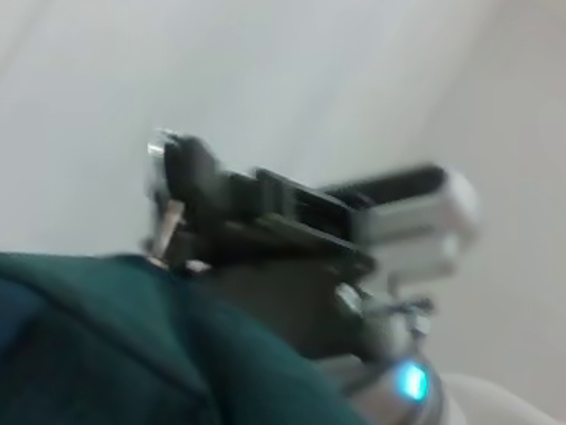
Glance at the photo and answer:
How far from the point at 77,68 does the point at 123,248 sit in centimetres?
25.9

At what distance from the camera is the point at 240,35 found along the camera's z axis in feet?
3.181

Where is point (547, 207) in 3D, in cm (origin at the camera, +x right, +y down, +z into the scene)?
(42.6, -0.6, 168.1)

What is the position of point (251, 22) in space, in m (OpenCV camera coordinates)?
(-0.031, -0.184, 0.977)

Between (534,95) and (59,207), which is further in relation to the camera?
(534,95)

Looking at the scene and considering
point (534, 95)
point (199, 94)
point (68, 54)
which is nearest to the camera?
point (68, 54)

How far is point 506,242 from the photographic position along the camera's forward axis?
5.469 ft

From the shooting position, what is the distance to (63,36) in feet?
2.386

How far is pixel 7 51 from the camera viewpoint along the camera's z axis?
67.9 cm

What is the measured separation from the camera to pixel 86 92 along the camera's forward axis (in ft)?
2.583

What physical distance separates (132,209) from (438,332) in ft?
2.650

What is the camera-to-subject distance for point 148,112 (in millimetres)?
888

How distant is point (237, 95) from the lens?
3.386 feet

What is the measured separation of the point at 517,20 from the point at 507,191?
298 mm

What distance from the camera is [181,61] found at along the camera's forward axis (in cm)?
89.4

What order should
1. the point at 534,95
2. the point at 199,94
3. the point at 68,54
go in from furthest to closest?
the point at 534,95, the point at 199,94, the point at 68,54

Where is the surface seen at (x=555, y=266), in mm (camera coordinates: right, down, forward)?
(434, 89, 1656)

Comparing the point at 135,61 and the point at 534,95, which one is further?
the point at 534,95

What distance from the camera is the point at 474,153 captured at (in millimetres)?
1707

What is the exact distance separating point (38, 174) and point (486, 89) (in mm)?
1100

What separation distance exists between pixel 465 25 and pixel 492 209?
0.982ft

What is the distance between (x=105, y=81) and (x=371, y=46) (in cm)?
57.1
